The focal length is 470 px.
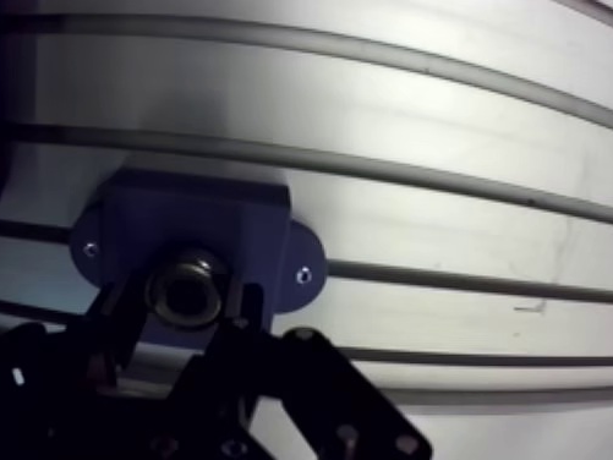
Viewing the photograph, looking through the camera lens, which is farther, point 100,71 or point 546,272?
point 546,272

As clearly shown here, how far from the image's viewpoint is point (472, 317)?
23.9 cm

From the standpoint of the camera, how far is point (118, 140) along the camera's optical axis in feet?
0.63

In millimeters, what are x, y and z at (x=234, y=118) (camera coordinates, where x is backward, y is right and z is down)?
(-187, -29, -46)

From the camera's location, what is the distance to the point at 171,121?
186 mm

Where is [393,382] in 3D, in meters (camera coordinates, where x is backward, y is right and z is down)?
(-0.255, 0.050, 0.086)

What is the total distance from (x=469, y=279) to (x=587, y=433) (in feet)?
0.61

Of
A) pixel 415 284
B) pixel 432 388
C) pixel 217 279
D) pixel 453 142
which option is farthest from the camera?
pixel 432 388

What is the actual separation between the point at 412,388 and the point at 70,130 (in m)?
0.23

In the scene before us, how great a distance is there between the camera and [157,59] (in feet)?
0.57

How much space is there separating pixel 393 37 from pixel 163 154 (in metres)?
0.11

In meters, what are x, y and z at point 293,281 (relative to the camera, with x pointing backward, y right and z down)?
(-0.209, -0.006, 0.023)

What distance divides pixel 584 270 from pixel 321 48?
18.7 centimetres

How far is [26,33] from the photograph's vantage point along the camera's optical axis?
16.4 centimetres

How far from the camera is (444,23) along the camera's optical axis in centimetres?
17.6

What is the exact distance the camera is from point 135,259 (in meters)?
0.18

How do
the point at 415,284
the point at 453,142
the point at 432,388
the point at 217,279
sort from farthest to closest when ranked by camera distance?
1. the point at 432,388
2. the point at 415,284
3. the point at 453,142
4. the point at 217,279

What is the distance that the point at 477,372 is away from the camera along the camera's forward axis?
257 millimetres

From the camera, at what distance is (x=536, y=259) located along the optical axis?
8.93 inches

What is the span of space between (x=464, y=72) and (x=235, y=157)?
0.352 feet

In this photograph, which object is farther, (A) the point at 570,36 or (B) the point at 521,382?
(B) the point at 521,382

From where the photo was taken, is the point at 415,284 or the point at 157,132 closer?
the point at 157,132

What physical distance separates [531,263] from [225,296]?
159mm
